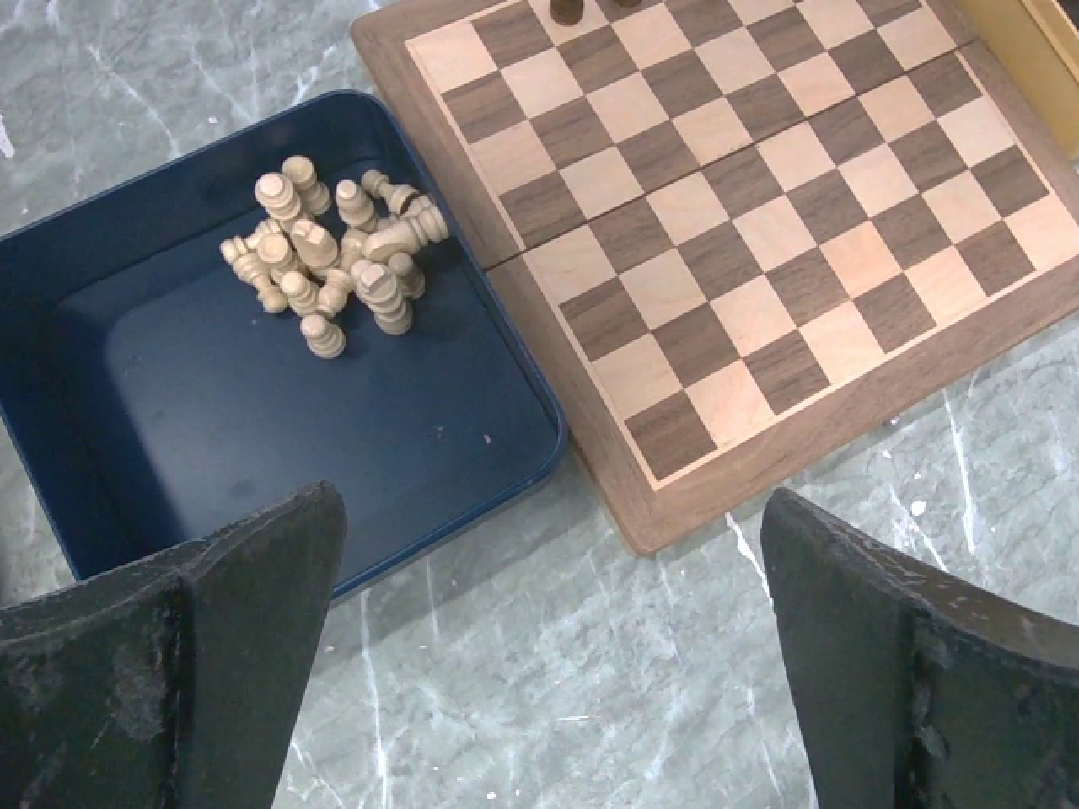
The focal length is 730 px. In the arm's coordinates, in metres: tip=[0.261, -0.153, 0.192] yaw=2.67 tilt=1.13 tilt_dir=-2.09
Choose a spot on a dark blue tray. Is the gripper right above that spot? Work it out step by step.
Dark blue tray: at (177, 412)
Where the gripper would land: (530, 543)
Error right in the picture ≈ -0.160 m
Error up in the picture ≈ 0.056 m
Picture right, in the arm's axes = (cos(yaw), sin(yaw)) = (cos(2.67), sin(2.67)) = (-0.891, 0.454)
Picture up, in the arm's axes = (-sin(yaw), cos(yaw)) = (-0.454, -0.891)
Move = error right × picture right + error up × picture up = -0.160 × (-0.891, 0.454) + 0.056 × (-0.454, -0.891) = (0.117, -0.123) m
Target = tip + move = (0.261, -0.153) + (0.117, -0.123) = (0.378, -0.276) m
Distance to move = √(0.117² + (-0.123)²) = 0.170 m
Lined up (within 0.02 m)? 0.170 ≥ 0.02, so no
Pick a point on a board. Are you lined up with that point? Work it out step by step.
Board: at (778, 211)
Where the gripper would land: (530, 543)
Error right in the picture ≈ 0.113 m
Error up in the picture ≈ 0.154 m
Picture right, in the arm's axes = (cos(yaw), sin(yaw)) = (cos(2.67), sin(2.67)) = (-0.891, 0.454)
Picture up, in the arm's axes = (-sin(yaw), cos(yaw)) = (-0.454, -0.891)
Move = error right × picture right + error up × picture up = 0.113 × (-0.891, 0.454) + 0.154 × (-0.454, -0.891) = (-0.171, -0.086) m
Target = tip + move = (0.261, -0.153) + (-0.171, -0.086) = (0.090, -0.239) m
Distance to move = √((-0.171)² + (-0.086)²) = 0.191 m
Lined up (within 0.02 m)? 0.191 ≥ 0.02, so no
